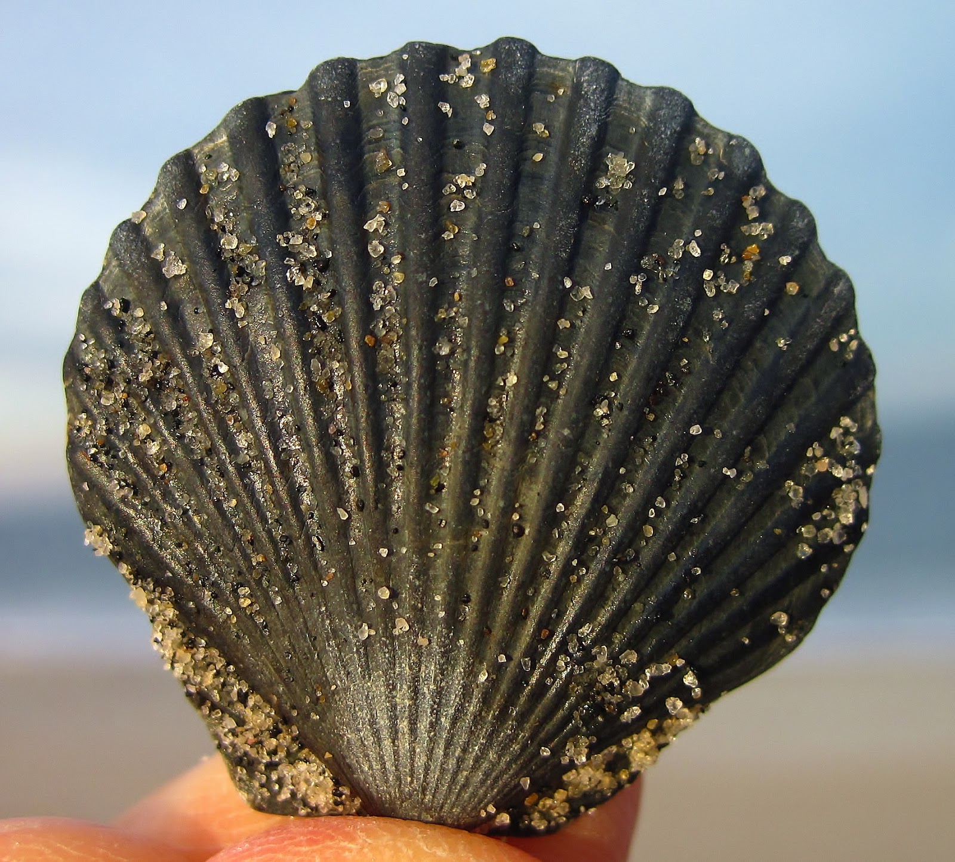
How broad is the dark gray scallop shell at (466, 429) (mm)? The dark gray scallop shell at (466, 429) has a width of 45 mm.
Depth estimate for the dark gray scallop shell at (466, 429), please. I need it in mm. The distance between the lens and the dark gray scallop shell at (466, 429) is 61 mm.
